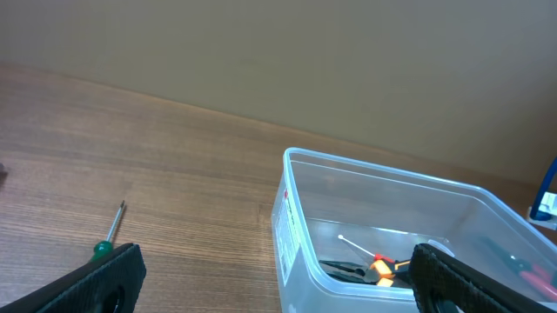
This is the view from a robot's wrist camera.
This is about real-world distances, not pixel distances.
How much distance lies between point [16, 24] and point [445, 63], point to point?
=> It comes to 81.6 centimeters.
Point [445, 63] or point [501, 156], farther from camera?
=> Point [501, 156] is deeper.
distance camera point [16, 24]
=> Point [16, 24] sits about 48.3 centimeters away.
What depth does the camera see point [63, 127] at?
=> Maybe 39.8 centimeters.
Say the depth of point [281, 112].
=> Estimated at 61.9 centimeters.
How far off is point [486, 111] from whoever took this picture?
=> I'd say 67.2 centimeters.
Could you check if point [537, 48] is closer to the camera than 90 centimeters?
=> yep
